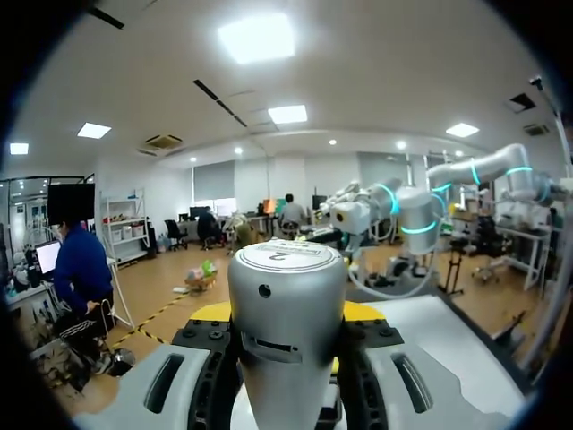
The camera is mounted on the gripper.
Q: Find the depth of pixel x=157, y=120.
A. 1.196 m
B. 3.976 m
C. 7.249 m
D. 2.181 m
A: D
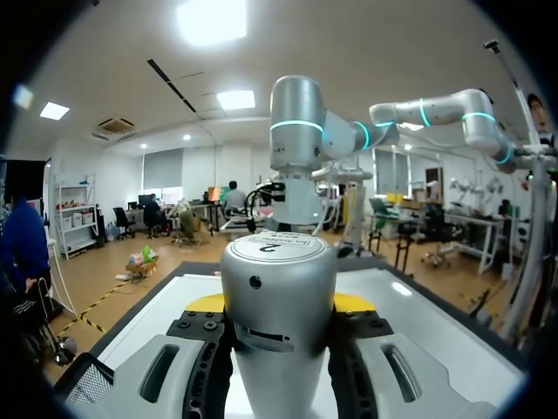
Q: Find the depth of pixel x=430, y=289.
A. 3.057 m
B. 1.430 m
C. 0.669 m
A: B
